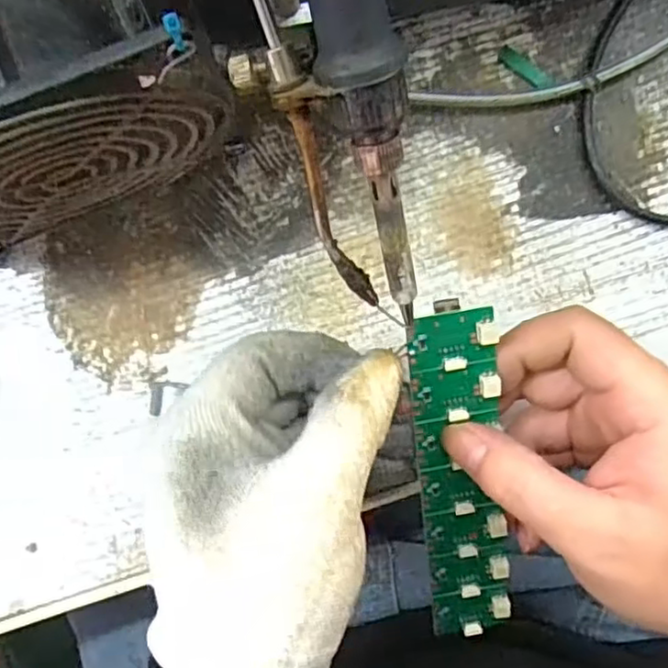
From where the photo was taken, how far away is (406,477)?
253 millimetres

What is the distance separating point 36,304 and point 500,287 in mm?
198

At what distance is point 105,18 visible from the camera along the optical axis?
0.583 ft

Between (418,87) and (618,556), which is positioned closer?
(618,556)

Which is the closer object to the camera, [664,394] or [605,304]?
[664,394]

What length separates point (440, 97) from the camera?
283 millimetres

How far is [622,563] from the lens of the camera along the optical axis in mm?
208

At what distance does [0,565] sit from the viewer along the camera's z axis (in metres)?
0.280

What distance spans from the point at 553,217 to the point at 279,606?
196mm

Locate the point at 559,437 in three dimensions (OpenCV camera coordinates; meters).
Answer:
(0.086, 0.040, 0.256)

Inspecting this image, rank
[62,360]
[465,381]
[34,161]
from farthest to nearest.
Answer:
1. [62,360]
2. [465,381]
3. [34,161]

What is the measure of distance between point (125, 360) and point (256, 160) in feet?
0.332

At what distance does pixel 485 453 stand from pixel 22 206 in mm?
181

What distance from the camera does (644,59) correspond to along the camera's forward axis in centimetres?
27.8

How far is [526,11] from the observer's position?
287 mm

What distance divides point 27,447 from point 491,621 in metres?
0.205

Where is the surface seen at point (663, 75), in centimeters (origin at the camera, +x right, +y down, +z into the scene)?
(14.3, -11.2, 28.9)

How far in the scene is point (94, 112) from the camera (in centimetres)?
18.1

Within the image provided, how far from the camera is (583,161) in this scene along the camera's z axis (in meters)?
0.288

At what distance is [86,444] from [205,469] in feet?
0.346

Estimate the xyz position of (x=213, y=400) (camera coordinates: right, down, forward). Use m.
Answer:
(-0.038, 0.021, 0.212)

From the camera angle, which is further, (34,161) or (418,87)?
(418,87)

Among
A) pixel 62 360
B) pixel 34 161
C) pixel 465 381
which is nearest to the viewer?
pixel 34 161
